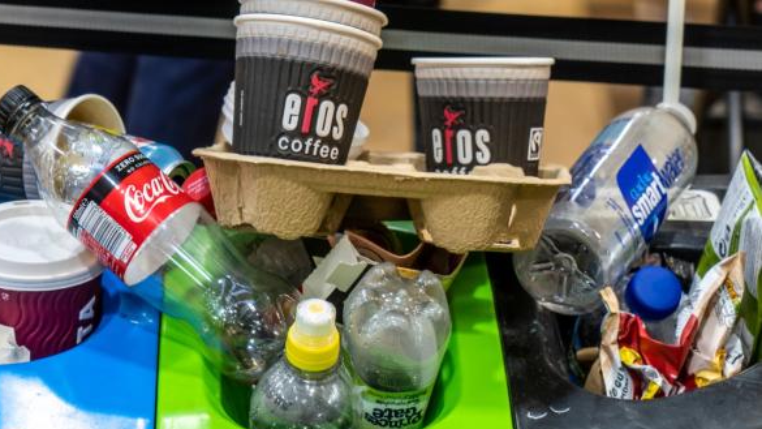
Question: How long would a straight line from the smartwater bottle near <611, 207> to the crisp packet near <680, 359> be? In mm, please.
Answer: Close to 104 mm.

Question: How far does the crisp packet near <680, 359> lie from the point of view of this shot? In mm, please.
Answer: Somewhere near 911 mm.

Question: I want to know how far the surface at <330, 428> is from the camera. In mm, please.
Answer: Approximately 869 mm.

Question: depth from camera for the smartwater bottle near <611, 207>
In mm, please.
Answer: 945 mm, roughly.

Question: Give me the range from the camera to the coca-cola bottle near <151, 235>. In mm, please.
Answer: 856 mm, roughly.

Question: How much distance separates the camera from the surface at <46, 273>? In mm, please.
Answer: The depth is 888 mm.

